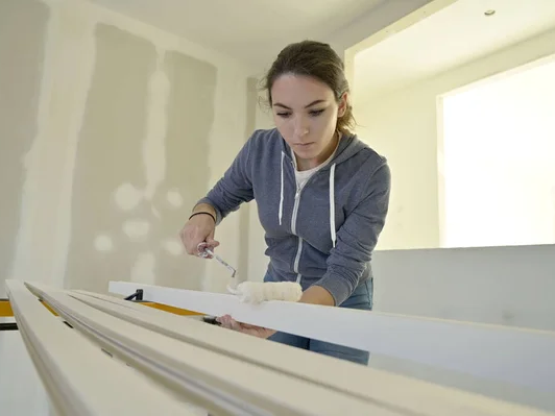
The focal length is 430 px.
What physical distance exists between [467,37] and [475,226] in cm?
145

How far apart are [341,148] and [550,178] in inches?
127

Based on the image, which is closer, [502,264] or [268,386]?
[268,386]

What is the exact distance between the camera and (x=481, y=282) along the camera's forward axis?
183cm

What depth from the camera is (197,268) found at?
2.88 meters

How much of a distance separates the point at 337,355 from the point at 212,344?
1.98 feet

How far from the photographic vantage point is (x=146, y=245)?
2.65m

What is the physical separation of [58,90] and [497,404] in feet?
9.01

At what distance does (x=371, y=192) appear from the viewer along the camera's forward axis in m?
1.06

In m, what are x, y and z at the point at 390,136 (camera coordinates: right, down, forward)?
(0.86, -0.55, 3.25)

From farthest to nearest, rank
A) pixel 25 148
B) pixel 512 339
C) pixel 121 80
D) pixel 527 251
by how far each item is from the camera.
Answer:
pixel 121 80
pixel 25 148
pixel 527 251
pixel 512 339

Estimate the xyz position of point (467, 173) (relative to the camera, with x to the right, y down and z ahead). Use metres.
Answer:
(1.55, -0.28, 3.47)

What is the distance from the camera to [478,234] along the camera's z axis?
3369 mm

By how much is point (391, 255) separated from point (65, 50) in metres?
2.22

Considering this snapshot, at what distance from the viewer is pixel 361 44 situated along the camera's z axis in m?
2.64

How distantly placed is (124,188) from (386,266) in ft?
5.31

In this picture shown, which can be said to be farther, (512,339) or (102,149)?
(102,149)

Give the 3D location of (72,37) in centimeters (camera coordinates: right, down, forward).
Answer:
(-123, -103, 257)

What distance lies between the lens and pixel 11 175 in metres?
2.24

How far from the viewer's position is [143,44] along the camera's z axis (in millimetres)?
2857

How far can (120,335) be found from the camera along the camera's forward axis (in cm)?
44

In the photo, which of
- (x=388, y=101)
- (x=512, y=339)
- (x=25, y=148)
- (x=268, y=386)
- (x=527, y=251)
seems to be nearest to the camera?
(x=268, y=386)
